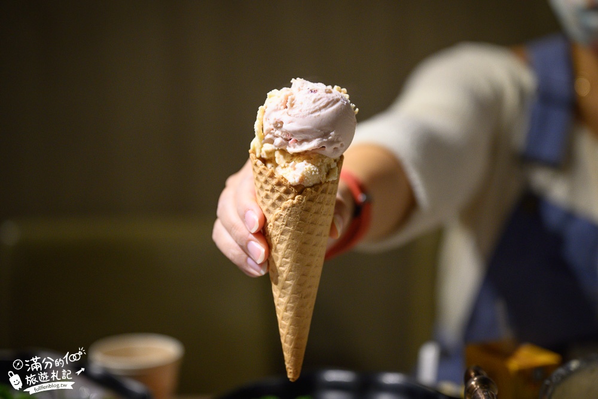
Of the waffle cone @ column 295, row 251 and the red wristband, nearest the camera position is the waffle cone.
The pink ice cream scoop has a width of 5.7 cm.
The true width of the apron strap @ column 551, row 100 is 4.2 cm.
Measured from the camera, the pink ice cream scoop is 47.4 cm away.
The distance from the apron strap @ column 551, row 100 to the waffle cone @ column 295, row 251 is 47.6 cm.
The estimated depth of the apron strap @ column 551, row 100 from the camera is 85.9 cm.
